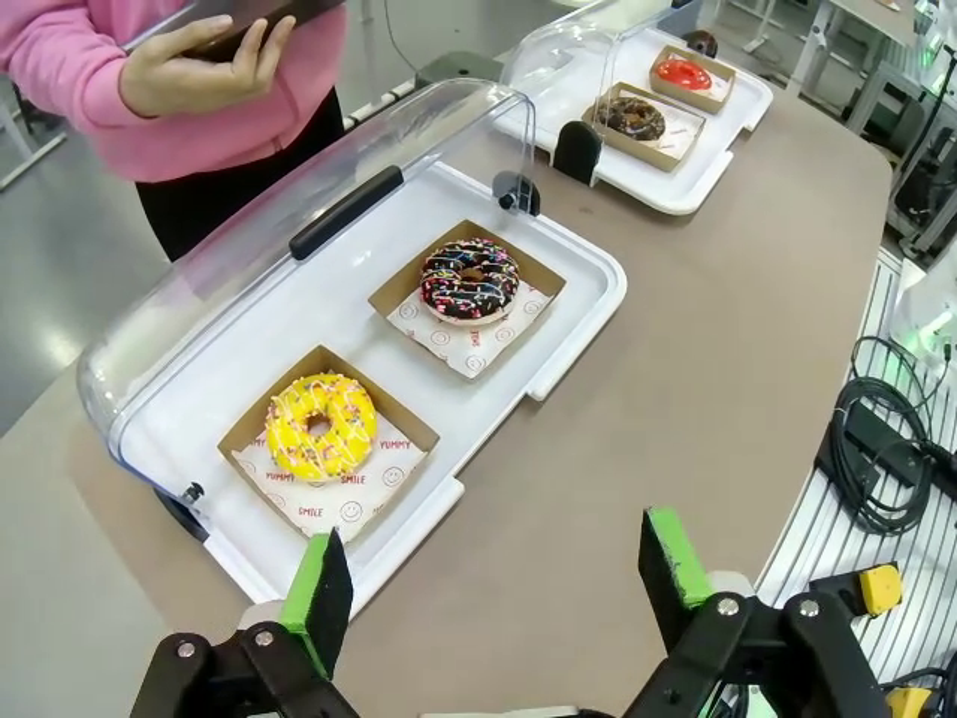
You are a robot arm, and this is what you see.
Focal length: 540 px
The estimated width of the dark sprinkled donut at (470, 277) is 0.090 m.
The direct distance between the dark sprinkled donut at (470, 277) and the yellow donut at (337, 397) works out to 0.174 m.
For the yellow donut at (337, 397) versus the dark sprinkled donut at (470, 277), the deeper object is the dark sprinkled donut.
